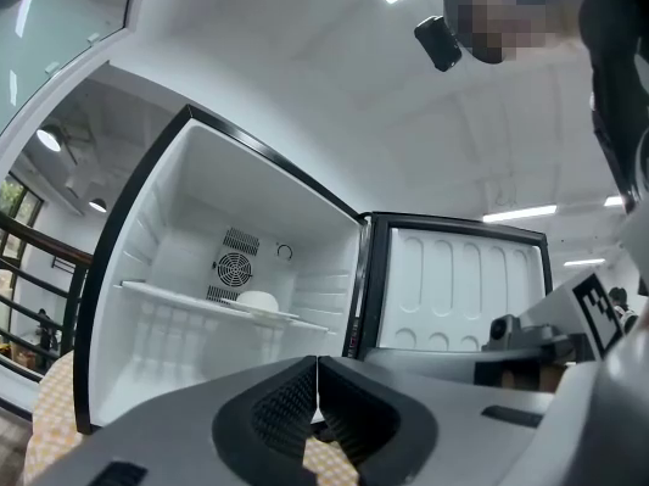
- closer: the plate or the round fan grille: The plate
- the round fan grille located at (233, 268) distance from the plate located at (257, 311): 7 in
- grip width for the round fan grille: 3 in
